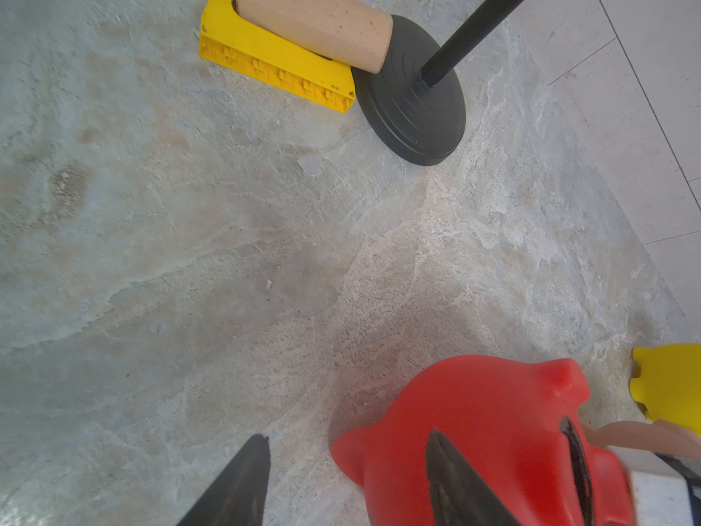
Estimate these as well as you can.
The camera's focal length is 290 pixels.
> Tell me the distance between the camera and the microphone stand at column 416, row 115.
22.9 centimeters
> Tell me the distance between the camera and the spot at pixel column 185, row 433.
12.8 centimeters
> Tell me the distance between the camera and the wooden roller at column 319, row 30.
17.8 centimeters
> Tell me the distance between the camera and the spot at pixel column 555, row 211.
34.8 centimeters
> Tell me the distance between the camera and the spot at pixel column 157, row 141.
14.7 centimeters
